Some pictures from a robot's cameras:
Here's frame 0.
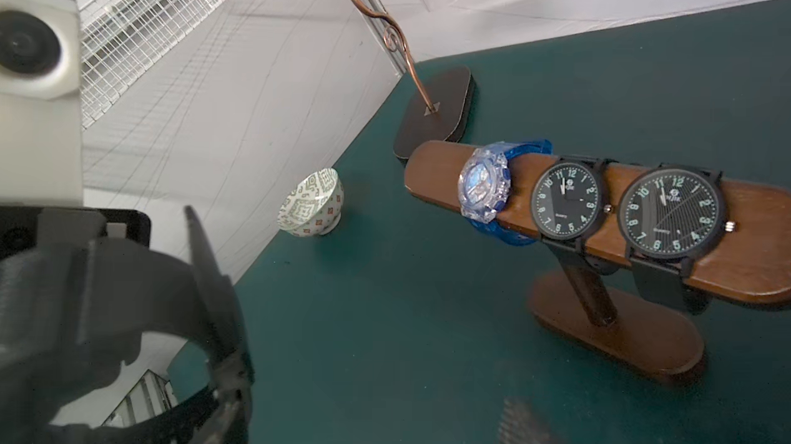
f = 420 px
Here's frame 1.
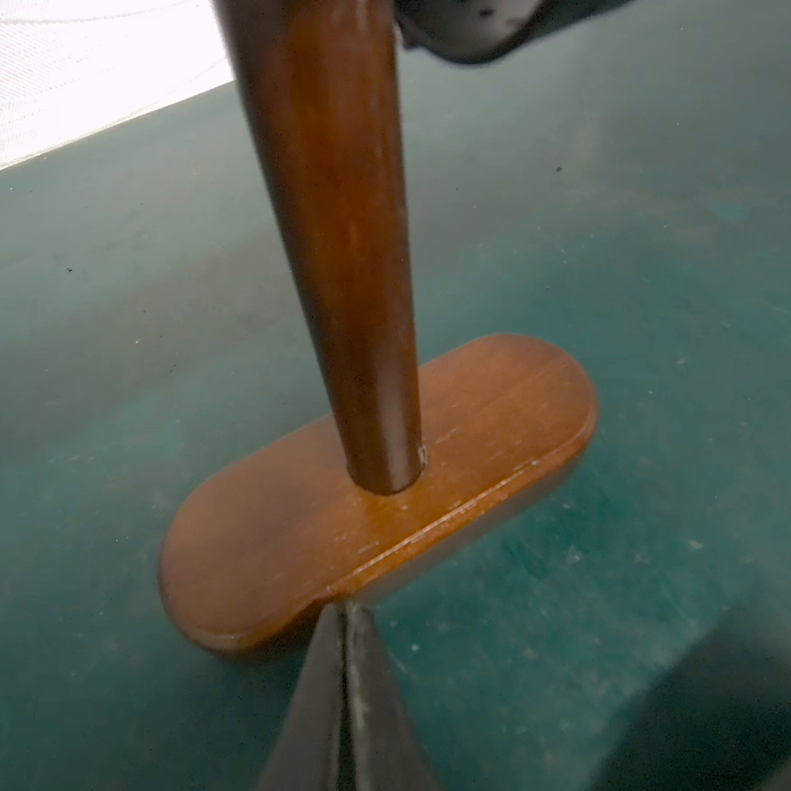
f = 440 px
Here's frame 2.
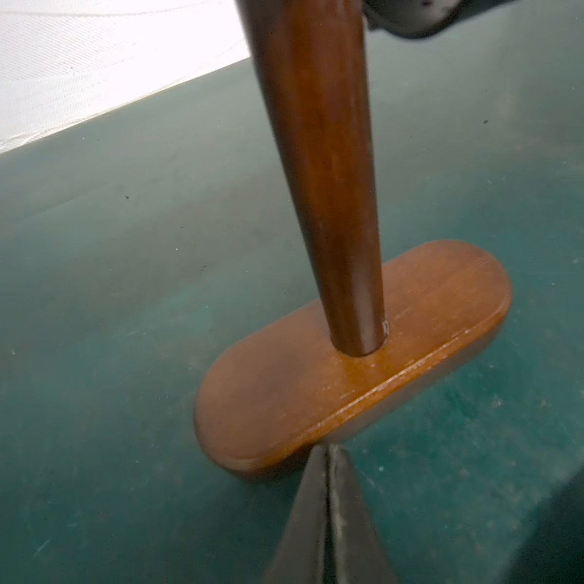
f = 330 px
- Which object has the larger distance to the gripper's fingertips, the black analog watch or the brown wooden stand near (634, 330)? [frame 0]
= brown wooden stand
